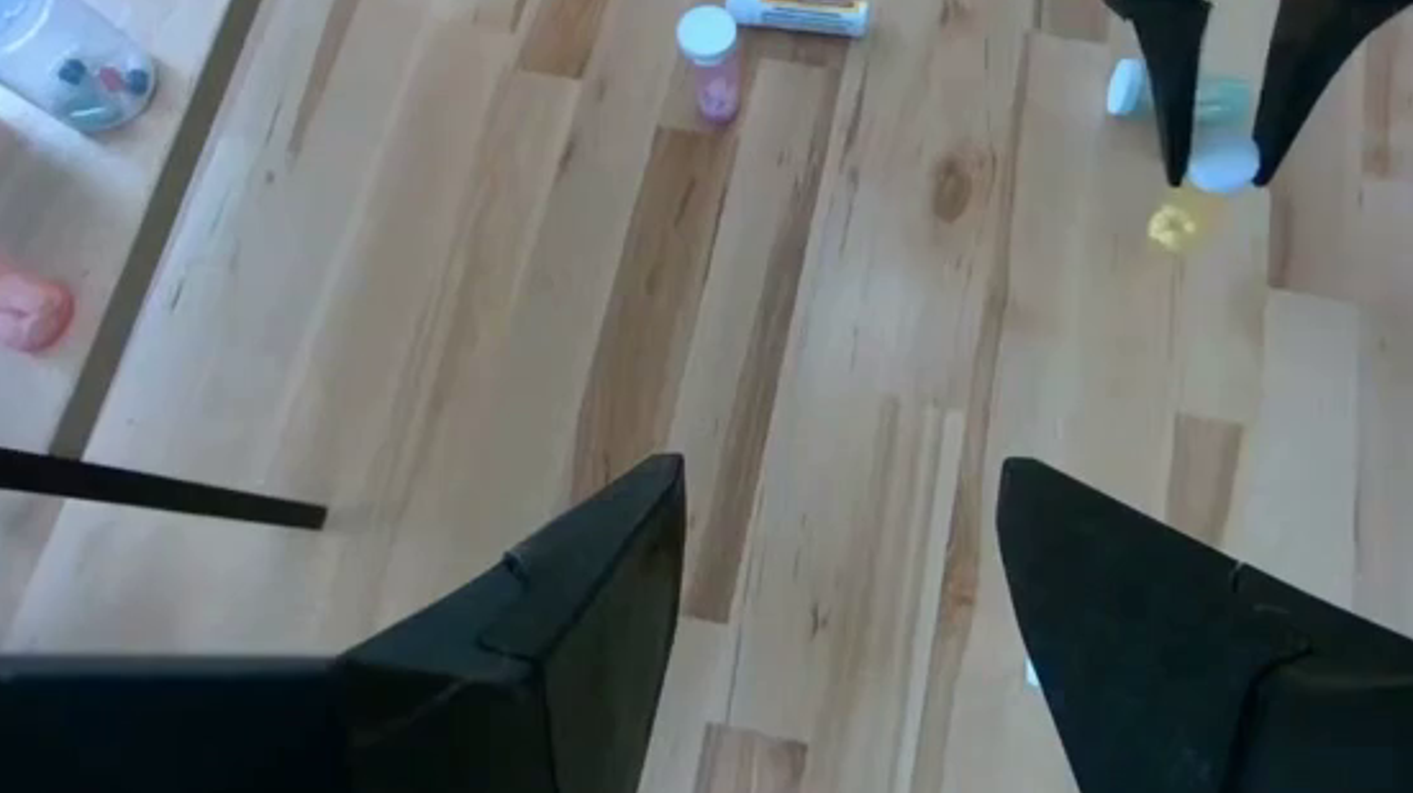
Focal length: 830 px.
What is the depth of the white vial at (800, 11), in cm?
43.2
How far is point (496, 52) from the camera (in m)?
0.44
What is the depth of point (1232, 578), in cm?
7.1
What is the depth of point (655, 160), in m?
0.42
